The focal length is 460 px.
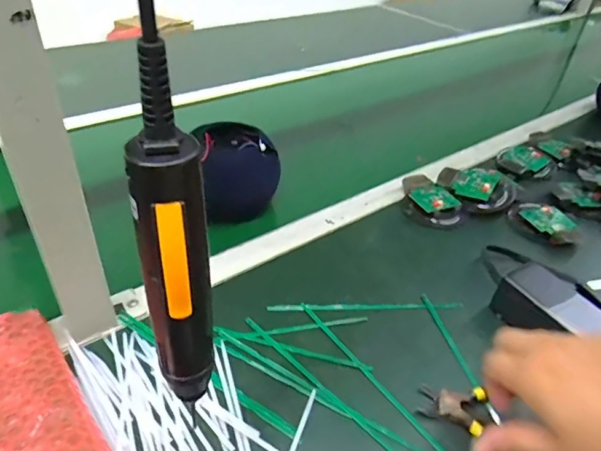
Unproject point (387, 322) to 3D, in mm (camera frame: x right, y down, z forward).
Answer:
(90, 101, 480)

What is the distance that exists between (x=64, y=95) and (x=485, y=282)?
891 mm

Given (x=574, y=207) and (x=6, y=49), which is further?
(x=574, y=207)

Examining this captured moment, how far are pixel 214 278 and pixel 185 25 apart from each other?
204.8 centimetres

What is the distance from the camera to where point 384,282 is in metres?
0.546

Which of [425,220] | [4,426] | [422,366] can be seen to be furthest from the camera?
[425,220]

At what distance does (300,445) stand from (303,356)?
85 millimetres

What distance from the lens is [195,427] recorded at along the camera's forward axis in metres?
0.376

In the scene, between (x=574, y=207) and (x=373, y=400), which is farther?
(x=574, y=207)

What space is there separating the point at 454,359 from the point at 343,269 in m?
0.156

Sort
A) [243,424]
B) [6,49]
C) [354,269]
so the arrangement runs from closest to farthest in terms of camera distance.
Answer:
[6,49] < [243,424] < [354,269]

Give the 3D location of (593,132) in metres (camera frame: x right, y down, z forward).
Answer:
(0.563, -0.178, 0.885)

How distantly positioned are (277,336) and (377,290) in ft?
0.473

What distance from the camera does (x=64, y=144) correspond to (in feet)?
1.053

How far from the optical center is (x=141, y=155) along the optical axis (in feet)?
0.598

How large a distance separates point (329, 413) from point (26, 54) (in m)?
0.347

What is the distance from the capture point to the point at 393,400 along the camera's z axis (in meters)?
0.409

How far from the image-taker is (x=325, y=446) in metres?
0.373

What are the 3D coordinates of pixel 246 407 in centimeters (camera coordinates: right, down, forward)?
(-4.6, 15.5, 39.4)

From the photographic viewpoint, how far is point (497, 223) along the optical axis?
631mm

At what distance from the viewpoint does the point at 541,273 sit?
19.53 inches

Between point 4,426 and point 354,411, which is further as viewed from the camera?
point 354,411

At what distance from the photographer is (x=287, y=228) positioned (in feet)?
1.920
